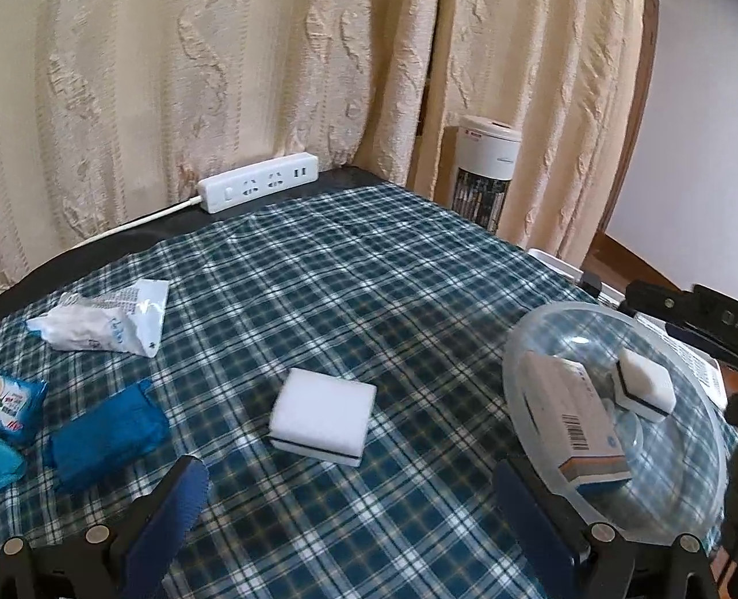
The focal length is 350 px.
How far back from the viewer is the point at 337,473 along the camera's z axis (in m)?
0.18

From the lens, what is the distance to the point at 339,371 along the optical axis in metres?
0.24

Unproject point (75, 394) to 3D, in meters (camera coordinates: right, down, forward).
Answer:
(-0.230, 0.064, 0.201)

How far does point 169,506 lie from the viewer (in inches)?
2.76

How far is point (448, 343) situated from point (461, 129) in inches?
19.07

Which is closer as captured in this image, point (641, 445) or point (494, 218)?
point (641, 445)

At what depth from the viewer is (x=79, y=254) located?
13.70 inches

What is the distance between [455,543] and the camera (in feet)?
0.50

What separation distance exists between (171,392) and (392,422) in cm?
15.5

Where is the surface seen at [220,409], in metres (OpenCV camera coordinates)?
(-0.097, 0.069, 0.209)

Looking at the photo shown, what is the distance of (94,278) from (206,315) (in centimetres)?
18.5

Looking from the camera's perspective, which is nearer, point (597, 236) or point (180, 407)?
point (180, 407)

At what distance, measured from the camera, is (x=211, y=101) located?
387mm

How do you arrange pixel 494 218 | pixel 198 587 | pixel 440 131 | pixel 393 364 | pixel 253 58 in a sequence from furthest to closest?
pixel 494 218 > pixel 440 131 > pixel 253 58 > pixel 393 364 > pixel 198 587

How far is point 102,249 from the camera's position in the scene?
358mm

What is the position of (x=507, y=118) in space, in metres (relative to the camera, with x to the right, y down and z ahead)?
(0.282, -0.380, 0.623)

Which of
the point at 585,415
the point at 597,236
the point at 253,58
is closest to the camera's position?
the point at 585,415

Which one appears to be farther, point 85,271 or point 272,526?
point 85,271

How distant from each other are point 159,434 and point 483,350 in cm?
24.2

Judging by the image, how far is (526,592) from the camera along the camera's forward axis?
128 mm

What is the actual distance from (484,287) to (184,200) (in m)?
0.41

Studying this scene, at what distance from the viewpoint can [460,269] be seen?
1.177 ft

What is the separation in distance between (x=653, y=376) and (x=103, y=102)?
62.7cm
